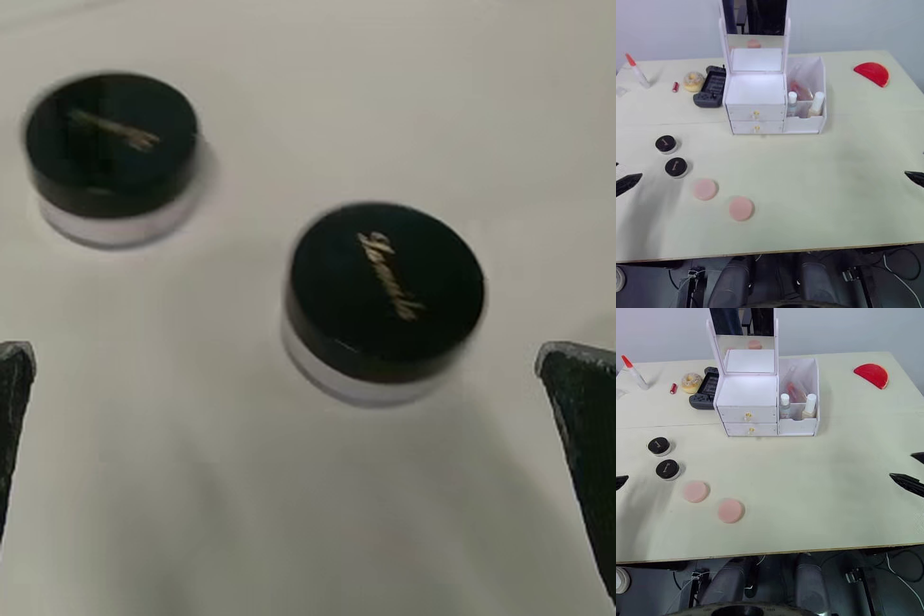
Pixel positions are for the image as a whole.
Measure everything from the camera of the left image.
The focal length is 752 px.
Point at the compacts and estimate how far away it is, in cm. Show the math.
Position in the image: (379, 294)
Edge pixels: (290, 288), (484, 300)
Size in the image = √((484 - 290)² + (300 - 288)²) = 194 px
Real size ≈ 5.1 cm
Distance from the camera = focal length · real size / size in the image = 752 · 5.1 / 194 = 19.8 cm
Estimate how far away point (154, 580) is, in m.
0.172
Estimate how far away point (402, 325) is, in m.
0.190
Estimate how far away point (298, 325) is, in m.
0.197
